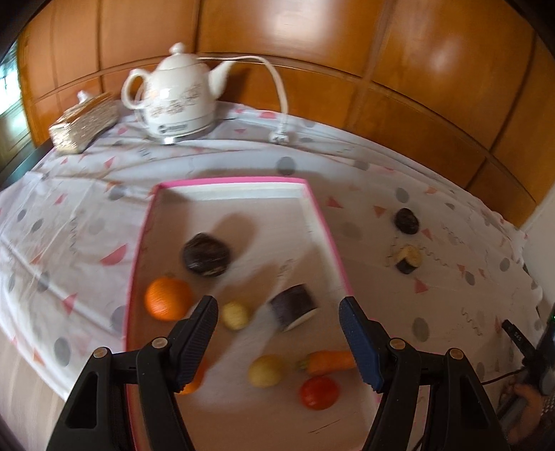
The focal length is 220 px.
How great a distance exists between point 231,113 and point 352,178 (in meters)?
0.30

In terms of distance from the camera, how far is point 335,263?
20.2 cm

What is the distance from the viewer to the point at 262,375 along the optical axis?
13.1 cm

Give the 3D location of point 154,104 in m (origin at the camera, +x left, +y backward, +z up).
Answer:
(0.222, -0.307, 0.225)

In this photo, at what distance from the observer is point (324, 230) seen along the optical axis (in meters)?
0.23

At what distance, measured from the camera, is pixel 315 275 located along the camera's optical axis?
8.57 inches

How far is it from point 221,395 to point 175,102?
0.42m

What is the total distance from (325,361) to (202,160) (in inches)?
11.90

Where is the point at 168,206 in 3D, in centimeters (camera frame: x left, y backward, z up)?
(13.6, -25.0, 2.6)

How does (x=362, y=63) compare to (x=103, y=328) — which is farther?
(x=362, y=63)

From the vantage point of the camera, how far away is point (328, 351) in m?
0.15

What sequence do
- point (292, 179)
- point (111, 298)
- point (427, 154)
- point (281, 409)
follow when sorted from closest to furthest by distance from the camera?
1. point (281, 409)
2. point (111, 298)
3. point (292, 179)
4. point (427, 154)

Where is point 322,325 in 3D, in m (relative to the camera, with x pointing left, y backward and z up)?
(-0.042, -0.183, -0.091)

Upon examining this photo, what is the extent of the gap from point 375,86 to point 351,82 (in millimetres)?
53

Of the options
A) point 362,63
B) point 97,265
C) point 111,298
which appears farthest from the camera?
point 362,63

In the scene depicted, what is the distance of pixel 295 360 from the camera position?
0.518ft

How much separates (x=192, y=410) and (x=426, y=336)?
0.25 metres

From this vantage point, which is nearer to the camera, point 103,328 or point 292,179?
point 103,328

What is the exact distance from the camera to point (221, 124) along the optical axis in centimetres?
43.1

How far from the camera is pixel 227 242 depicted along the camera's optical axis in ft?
0.75

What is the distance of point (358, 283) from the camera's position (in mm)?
225

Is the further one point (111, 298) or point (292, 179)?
point (292, 179)

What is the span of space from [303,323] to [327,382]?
0.06 m
